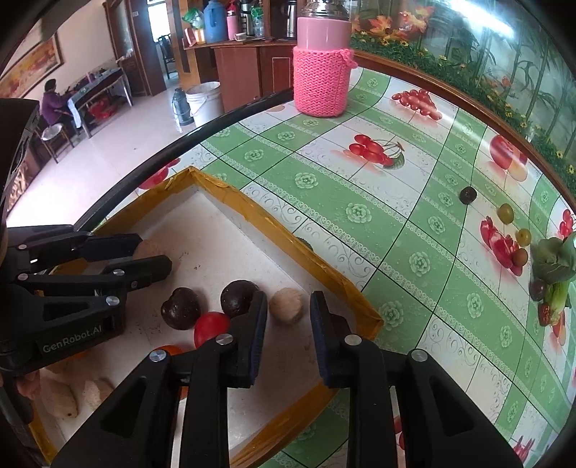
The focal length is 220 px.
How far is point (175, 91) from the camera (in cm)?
141.9
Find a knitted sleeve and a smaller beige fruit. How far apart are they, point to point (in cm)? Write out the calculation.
Knitted sleeve: pixel (320, 83), depth ~ 22.2 cm
Smaller beige fruit: pixel (287, 306), depth ~ 12.8 cm
Offset across the image ~ 23.8 cm
Depth offset = 22.2 - 12.8 = 9.4 cm
Distance = sqrt(offset across the image**2 + depth offset**2) = sqrt(23.8**2 + 9.4**2) = 25.6 cm
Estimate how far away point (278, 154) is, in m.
0.223
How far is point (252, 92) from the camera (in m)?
1.143
